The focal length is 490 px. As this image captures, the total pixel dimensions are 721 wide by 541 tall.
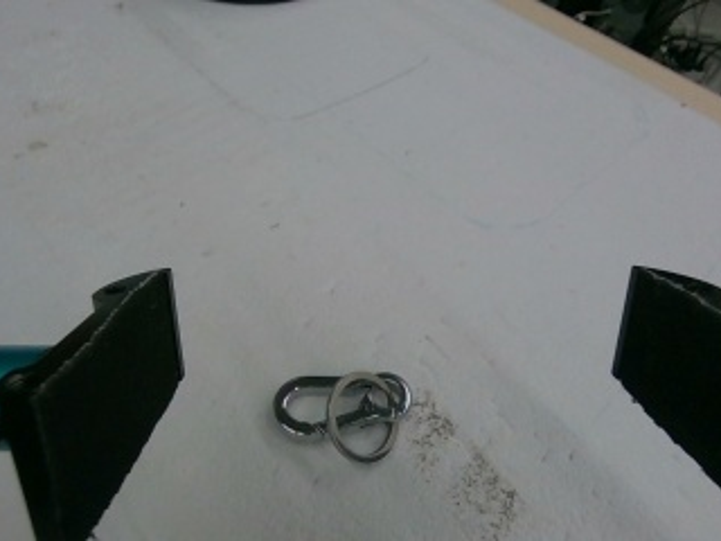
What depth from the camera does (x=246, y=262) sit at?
0.207 m

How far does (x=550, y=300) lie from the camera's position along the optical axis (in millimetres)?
215

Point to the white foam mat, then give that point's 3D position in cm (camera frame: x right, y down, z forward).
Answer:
[341, 170], at (-1.0, -5.1, 24.8)

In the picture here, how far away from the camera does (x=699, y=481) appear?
0.573ft

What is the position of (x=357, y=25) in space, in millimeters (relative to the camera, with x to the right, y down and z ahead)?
(-3, -170, 339)

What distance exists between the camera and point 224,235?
0.214 meters

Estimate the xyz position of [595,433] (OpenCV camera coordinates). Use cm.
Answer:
(8.6, 5.9, 18.0)

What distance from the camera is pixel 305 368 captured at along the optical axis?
18.1 centimetres

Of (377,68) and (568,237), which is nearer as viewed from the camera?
(568,237)

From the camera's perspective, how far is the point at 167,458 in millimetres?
156

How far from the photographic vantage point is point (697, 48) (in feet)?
5.482

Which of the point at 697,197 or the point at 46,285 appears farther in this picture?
the point at 697,197

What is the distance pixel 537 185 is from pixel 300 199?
124 mm

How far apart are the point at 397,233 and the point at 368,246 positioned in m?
0.017

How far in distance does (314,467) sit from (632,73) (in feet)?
1.236

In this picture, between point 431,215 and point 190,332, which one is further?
point 431,215

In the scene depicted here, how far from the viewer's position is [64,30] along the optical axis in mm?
295

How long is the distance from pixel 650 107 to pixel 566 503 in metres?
0.268
